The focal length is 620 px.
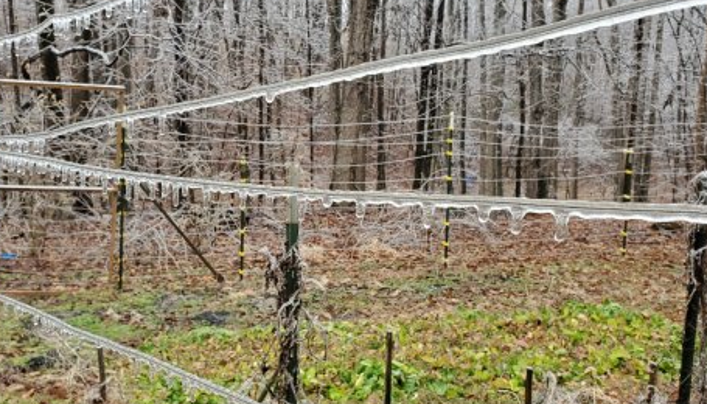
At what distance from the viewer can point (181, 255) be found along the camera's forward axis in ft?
25.9

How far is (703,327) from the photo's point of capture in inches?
91.1

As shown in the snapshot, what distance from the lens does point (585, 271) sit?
7.37 metres

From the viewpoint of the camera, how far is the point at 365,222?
9493 mm

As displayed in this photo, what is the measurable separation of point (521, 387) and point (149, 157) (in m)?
6.49

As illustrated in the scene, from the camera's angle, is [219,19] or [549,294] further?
[219,19]

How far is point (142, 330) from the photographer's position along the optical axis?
204 inches

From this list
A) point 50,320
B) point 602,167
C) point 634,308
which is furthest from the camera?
point 602,167

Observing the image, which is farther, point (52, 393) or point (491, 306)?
point (491, 306)

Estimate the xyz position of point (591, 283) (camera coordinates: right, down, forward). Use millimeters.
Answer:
(2598, 891, 6849)

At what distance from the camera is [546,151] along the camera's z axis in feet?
50.9

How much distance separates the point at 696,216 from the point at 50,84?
19.7 ft

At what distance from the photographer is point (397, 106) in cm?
1696

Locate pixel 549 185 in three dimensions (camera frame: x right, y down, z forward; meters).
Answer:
(3.90, -0.33, 12.43)

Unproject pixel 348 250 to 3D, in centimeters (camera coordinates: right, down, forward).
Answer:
(-6, 66, 838)

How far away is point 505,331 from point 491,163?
31.4ft

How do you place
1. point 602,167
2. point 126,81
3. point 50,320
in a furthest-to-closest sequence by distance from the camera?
1. point 602,167
2. point 126,81
3. point 50,320

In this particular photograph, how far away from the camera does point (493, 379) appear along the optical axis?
4072 millimetres

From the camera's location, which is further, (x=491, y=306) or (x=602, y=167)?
(x=602, y=167)

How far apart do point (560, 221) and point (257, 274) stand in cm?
646

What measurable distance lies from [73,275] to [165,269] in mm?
1001

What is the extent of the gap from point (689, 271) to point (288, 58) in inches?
470

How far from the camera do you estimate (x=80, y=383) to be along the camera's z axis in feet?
12.6
